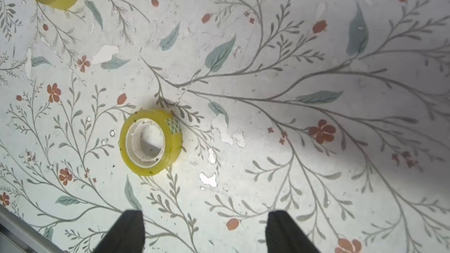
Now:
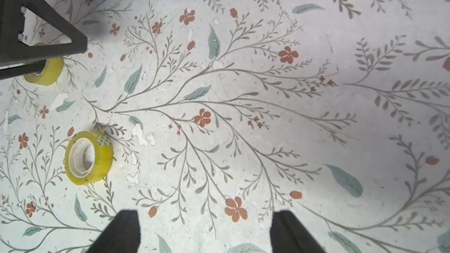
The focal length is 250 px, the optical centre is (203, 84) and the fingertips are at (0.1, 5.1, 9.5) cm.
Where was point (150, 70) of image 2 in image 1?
[248, 46]
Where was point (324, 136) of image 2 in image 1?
out of view
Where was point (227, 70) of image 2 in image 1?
[373, 77]
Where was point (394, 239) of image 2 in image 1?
out of view
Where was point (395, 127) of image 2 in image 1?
out of view
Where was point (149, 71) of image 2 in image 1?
[246, 47]
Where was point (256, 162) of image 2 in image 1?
[394, 207]
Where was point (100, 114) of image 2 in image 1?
[166, 87]
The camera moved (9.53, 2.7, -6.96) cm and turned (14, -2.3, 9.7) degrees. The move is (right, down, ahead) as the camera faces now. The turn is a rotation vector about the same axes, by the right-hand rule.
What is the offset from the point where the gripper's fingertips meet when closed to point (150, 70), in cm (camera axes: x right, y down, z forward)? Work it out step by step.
In image 1: (248, 46)
Lens distortion: small
Corrected for the turn = (248, 46) rotated by (-14, 2.3, -9.7) degrees = (256, 99)
Parallax in x = 256 - 150 = 106 px
Pixels from centre = 256 - 203 = 53 px
Depth = (focal length * move right - pixels from centre * move ahead) / parallax = (250 * 9.53 - 53 * (-6.96)) / 106 = (2382.5 - (-368.88)) / 106 = 2751.38 / 106 = 26.0 cm
Right of the camera ≈ -5.5 cm
Down from the camera ≈ -1.3 cm
From the fingertips = (right, down, depth) - fingertips = (-5.5, -1.3, 26.0) - (0.1, 5.1, 9.5) = (-5.6, -6.4, 16.5) cm
Would closing now pinch that exact spot? no
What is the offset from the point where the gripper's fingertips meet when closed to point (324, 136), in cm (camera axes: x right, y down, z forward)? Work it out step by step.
In image 1: out of view, so can't triangulate
Depth by eye ≈ 18.5 cm
Right of the camera ≈ 8.9 cm
Down from the camera ≈ 3.6 cm
From the fingertips = (right, down, depth) - fingertips = (8.9, 3.6, 18.5) - (0.1, 5.1, 9.5) = (8.8, -1.5, 9.0) cm
Would closing now pinch that exact spot? no
